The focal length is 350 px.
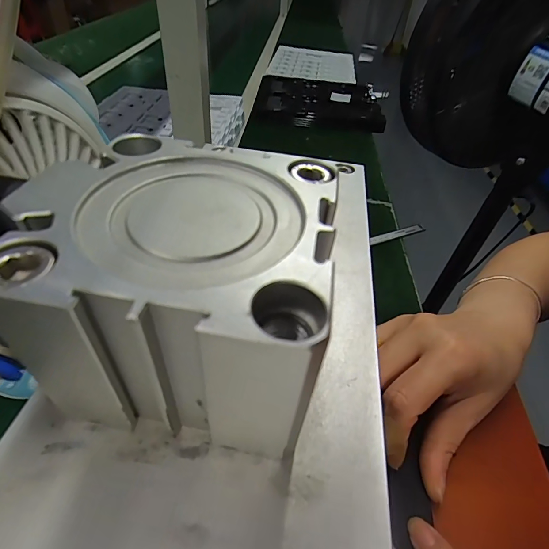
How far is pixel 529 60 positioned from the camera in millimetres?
470

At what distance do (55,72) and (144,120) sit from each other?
43.0cm

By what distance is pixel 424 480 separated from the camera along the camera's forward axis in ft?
0.623

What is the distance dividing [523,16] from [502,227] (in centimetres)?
33.1

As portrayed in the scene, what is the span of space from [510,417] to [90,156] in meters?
0.384

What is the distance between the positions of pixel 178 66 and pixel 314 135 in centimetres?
51.8

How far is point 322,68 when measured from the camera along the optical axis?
1.244 meters

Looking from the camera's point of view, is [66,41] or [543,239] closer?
[543,239]

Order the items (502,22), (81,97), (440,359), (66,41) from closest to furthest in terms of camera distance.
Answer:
(440,359) < (81,97) < (502,22) < (66,41)

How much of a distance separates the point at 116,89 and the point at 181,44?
503 mm

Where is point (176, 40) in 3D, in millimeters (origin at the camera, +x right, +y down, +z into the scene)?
(-103, -246, 366)

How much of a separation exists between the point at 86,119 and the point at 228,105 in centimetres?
52.5

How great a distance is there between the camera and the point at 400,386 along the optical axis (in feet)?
0.592

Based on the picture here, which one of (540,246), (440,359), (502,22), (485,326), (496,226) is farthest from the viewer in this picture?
(496,226)

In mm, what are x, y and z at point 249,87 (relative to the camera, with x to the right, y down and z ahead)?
(-69, -507, 945)

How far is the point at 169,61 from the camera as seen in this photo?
381 millimetres

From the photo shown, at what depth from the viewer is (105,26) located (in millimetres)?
1163

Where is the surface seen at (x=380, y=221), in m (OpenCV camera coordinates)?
(0.170, -0.085, 0.561)

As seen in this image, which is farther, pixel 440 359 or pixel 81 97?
pixel 81 97

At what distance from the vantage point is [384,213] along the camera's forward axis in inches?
23.00

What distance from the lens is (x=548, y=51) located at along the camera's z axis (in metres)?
0.446

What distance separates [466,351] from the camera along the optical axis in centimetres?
18.5

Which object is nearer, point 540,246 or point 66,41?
point 540,246
